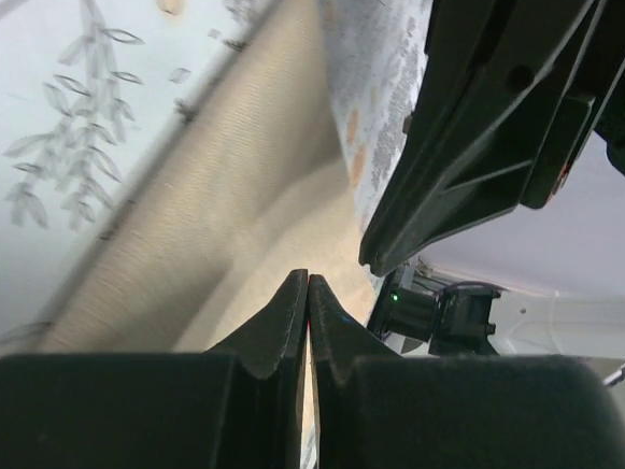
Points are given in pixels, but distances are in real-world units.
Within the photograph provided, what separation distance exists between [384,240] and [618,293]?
0.759m

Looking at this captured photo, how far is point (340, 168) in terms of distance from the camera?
23.2 cm

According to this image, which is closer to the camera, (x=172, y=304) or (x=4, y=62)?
(x=4, y=62)

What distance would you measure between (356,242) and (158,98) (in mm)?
197

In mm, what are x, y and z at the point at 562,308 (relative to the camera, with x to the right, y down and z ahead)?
(264, 78, 444)

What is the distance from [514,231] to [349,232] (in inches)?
23.03

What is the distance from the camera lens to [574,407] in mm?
31

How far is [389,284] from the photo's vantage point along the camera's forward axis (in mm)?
568

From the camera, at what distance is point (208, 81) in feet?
0.408

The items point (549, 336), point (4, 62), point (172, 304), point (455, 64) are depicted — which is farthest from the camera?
point (549, 336)

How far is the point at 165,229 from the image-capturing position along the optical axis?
4.51 inches

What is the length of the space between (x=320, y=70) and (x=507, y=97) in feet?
0.254

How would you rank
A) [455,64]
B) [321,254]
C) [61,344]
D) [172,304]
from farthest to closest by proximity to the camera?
[321,254]
[455,64]
[172,304]
[61,344]

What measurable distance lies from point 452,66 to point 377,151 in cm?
19.3

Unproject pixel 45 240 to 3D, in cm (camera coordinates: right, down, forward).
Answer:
(-5.6, 0.1, 8.7)

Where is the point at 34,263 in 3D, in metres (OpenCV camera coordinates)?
(-0.057, 0.006, 0.086)

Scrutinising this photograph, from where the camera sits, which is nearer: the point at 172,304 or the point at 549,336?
the point at 172,304

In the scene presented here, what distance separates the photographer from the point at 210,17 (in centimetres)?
11.8

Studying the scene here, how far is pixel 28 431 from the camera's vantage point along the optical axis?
0.097ft

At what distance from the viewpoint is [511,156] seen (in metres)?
0.168

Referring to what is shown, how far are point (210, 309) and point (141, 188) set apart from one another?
0.054 m

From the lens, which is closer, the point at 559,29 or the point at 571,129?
the point at 559,29

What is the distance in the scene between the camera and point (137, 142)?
0.341 feet
